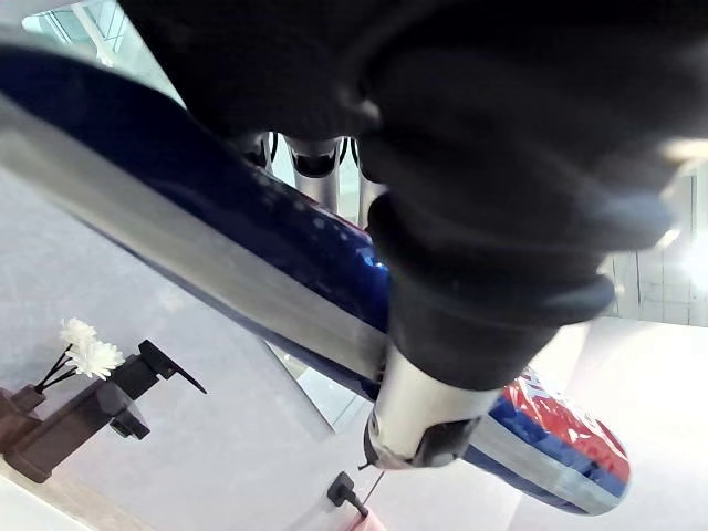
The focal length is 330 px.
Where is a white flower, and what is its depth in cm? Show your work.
Location: (96, 358)
Edges: (92, 376), (97, 341)
Apparent span = √((97 - 92)² + (376 - 341)²) = 35 px
Real span ≈ 3.9 cm
Depth = focal length · real span / apparent span = 330 · 3.9 / 35 = 36.8 cm
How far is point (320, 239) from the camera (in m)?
0.091
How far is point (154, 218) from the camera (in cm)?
8.4
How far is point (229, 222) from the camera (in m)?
0.086
